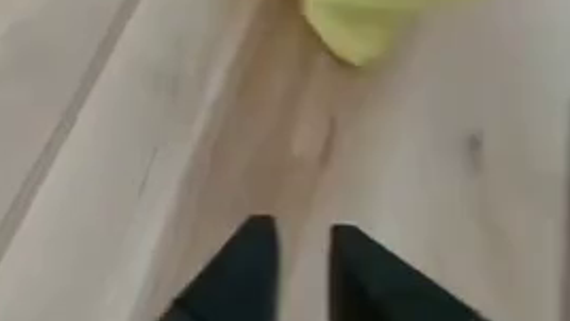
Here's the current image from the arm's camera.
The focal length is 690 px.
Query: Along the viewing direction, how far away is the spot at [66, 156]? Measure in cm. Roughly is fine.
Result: about 27 centimeters
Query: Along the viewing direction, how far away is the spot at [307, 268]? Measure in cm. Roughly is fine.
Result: about 28 centimeters
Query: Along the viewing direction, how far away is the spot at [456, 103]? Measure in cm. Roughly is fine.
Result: about 34 centimeters
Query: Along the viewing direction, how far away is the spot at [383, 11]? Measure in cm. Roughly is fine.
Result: about 31 centimeters
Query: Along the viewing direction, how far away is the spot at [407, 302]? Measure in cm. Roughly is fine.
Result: about 8 centimeters
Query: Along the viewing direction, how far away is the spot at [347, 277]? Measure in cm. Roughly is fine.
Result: about 9 centimeters
